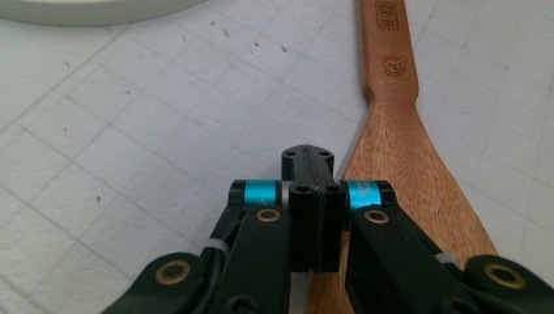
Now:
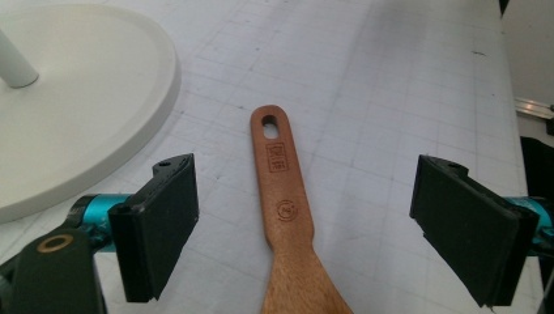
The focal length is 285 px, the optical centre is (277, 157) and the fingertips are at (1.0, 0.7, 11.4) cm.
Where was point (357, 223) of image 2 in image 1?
[467, 100]
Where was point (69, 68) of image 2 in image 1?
out of view
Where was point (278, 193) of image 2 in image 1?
[385, 49]
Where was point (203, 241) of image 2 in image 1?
[306, 84]
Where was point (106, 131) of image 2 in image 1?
out of view
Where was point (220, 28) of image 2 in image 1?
out of view
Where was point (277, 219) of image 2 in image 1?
[382, 71]
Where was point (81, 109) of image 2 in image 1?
out of view
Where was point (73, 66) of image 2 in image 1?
out of view
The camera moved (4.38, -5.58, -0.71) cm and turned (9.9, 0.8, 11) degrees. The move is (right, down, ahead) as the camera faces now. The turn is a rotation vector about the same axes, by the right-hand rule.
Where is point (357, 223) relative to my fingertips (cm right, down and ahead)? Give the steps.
In image 1: (467, 100)
Lens distortion: small
Corrected for the turn = (467, 100) rotated by (-9.9, -0.8, -11) degrees = (447, 117)
Disparity in y = 117 - 223 = -106 px
Pixels from centre = 117 - 157 = -40 px
Depth = (focal length * move down - pixels from centre * move ahead) / disparity = (285 * (-5.58) - (-40) * (-0.71)) / (-106) = (-1590.3 - 28.4) / (-106) = -1618.7 / (-106) = 15.3 cm
Right of the camera = (x - centre x) * depth / focal length = (357 - 277) * 15.3 / 285 = 4.3 cm
Down from the camera = (y - centre y) * depth / focal length = (223 - 157) * 15.3 / 285 = 3.5 cm
From the fingertips = (right, down, depth) - fingertips = (4.3, 3.5, 15.3) - (1.0, 0.7, 11.4) = (3.3, 2.8, 3.9) cm
Would closing now pinch that exact spot? no
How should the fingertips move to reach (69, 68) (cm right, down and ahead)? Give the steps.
In image 1: out of view, so can't triangulate
Estimated depth ≈ 20.4 cm
Right of the camera = (x - centre x) * depth / focal length = (69 - 277) * 20.4 / 285 = -14.9 cm
Down from the camera = (y - centre y) * depth / focal length = (68 - 157) * 20.4 / 285 = -6.4 cm
From the fingertips = (right, down, depth) - fingertips = (-14.9, -6.4, 20.4) - (1.0, 0.7, 11.4) = (-15.9, -7.1, 9.0) cm
Would closing now pinch that exact spot? no
